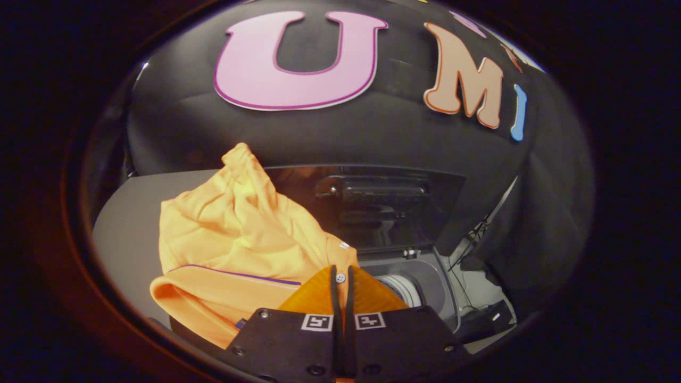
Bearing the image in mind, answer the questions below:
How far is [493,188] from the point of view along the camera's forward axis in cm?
47.5

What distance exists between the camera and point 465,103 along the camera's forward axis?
249 millimetres

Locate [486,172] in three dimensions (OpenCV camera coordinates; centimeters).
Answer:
(43.9, -9.4, 40.5)

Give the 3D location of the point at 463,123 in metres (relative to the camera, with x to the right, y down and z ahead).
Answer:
(0.261, -0.189, 0.284)

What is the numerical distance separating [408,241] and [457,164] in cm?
24.8

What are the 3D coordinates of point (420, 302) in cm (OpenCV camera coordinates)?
(14.1, 22.3, 24.8)

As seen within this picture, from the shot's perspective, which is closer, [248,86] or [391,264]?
[248,86]

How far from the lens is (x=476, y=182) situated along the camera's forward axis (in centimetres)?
42.3

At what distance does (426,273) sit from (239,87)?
48.4cm

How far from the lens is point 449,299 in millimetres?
215

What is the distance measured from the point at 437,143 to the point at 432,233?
0.692ft

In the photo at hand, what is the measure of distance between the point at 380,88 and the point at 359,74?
0.042 m

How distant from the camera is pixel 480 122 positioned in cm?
28.4

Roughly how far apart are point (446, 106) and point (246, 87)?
1.161 feet

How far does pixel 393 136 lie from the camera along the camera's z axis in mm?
284

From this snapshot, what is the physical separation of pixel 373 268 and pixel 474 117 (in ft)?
1.430

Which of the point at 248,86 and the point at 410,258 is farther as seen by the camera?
the point at 410,258

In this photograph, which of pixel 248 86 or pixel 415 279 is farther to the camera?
pixel 415 279

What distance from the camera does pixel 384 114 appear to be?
249 mm

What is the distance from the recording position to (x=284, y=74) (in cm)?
17.5

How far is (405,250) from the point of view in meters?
0.299
